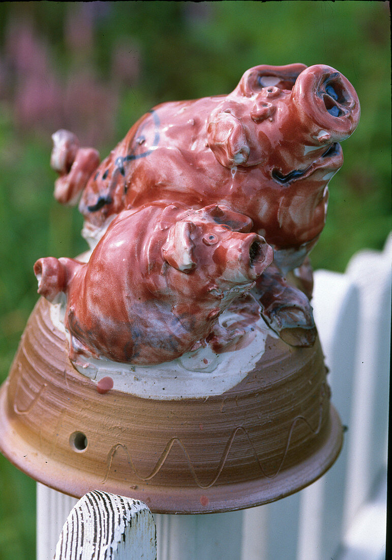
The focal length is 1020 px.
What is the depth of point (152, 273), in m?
0.61
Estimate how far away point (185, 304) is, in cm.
61.3
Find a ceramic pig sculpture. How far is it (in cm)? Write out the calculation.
Location: (237, 169)
Endpoints: (60, 171), (342, 162)
Size in pixels = √((342 − 60)² + (171 − 162)²) = 282 px
Real size ≈ 18.0 cm
Depth = focal length × real size ÷ size in pixels = 1020 × 18.0 ÷ 282 = 65.1 cm
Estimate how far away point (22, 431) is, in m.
0.70
